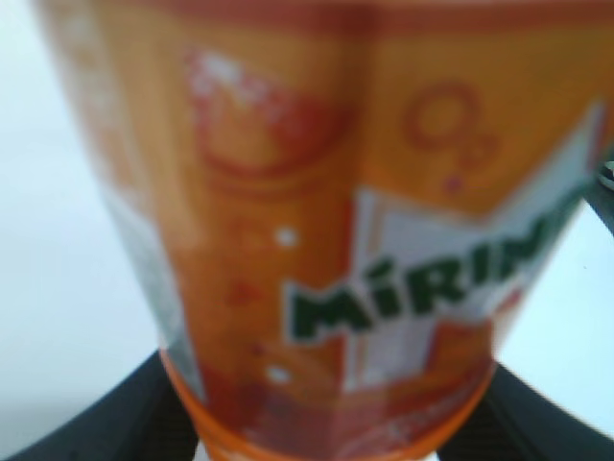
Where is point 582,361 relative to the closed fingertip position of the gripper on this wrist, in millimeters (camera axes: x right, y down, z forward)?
(107, 25, 70)

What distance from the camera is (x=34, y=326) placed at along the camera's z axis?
164mm

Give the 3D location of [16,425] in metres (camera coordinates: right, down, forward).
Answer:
(-0.089, 0.063, 0.143)

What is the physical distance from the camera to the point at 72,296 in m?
0.173

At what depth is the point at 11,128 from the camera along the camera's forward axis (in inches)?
8.64

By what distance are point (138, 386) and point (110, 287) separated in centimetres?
10.3

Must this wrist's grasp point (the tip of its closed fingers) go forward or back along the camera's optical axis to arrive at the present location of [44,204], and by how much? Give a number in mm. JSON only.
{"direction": "forward", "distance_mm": 76}

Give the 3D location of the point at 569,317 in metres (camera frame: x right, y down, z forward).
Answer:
(0.111, 0.043, 0.203)

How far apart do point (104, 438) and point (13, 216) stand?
153mm

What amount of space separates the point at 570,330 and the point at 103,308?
0.186 meters

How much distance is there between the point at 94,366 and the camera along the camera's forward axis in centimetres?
15.9

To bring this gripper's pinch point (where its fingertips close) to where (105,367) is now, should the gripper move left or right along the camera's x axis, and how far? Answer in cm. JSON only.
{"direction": "left", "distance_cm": 7.1}

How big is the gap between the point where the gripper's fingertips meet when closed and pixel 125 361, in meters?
0.079

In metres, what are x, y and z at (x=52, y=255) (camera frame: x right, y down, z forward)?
(-0.099, 0.015, 0.182)

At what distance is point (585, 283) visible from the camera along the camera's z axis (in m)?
0.216

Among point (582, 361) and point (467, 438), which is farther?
point (582, 361)

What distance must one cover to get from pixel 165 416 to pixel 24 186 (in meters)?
0.163

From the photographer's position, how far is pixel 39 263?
180 millimetres

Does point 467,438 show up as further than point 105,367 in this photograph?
No

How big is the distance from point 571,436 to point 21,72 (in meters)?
0.275

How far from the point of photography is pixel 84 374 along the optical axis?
0.515 ft

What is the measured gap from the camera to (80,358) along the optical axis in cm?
16.0

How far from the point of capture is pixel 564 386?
0.596 feet
